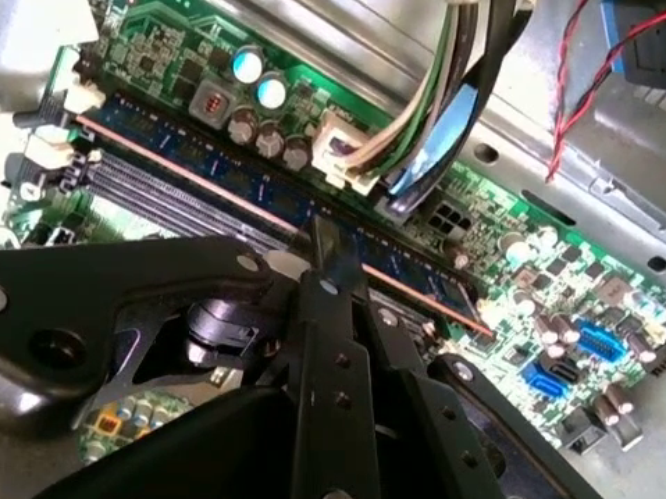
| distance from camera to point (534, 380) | 22 centimeters. |
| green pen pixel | Not in this picture. |
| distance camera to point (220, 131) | 17 centimeters. |
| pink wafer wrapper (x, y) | Pink wafer wrapper not found. |
